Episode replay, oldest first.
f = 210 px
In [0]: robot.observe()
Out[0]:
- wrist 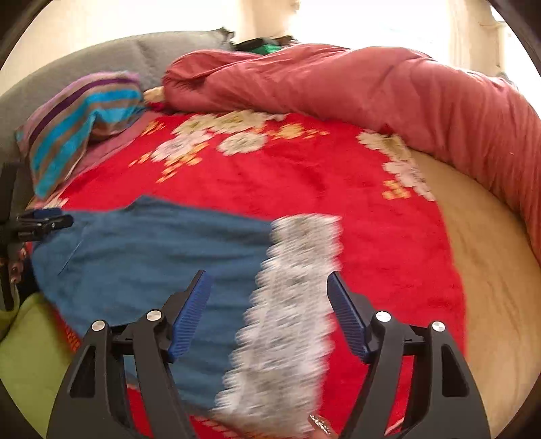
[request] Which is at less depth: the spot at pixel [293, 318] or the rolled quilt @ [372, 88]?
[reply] spot at pixel [293, 318]
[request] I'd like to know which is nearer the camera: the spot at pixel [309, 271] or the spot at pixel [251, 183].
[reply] spot at pixel [309, 271]
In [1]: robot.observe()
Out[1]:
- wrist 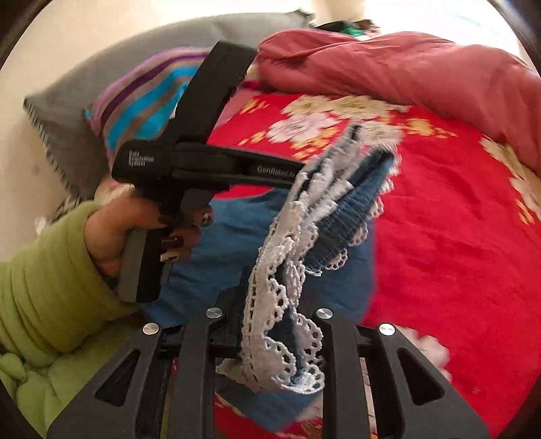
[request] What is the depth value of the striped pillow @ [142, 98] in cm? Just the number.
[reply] 48.8
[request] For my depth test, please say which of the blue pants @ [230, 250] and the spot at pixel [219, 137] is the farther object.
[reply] spot at pixel [219, 137]
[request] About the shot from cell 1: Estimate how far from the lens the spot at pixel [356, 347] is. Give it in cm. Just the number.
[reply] 5.6
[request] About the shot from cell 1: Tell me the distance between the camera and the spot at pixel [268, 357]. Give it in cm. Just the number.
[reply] 6.5
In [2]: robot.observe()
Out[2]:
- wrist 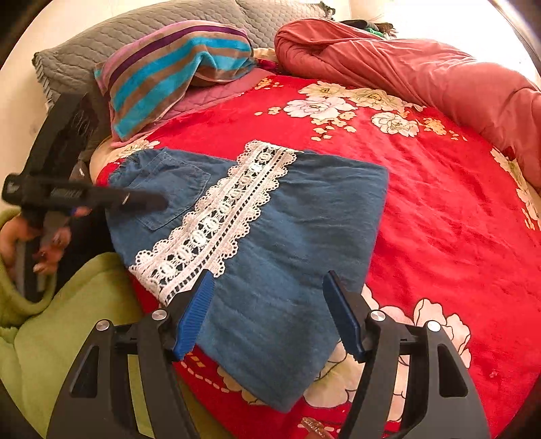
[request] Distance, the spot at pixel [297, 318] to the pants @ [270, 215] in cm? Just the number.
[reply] 9.0
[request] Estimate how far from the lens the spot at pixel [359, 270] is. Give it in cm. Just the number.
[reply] 14.2
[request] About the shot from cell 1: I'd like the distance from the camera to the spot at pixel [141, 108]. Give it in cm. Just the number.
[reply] 49.2
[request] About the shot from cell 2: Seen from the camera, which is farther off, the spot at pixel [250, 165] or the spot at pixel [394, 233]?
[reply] spot at pixel [250, 165]
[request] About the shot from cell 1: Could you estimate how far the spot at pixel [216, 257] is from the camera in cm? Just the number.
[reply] 22.4
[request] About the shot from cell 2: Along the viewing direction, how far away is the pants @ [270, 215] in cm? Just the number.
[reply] 18.2
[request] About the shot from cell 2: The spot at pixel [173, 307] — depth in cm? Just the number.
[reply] 8.1
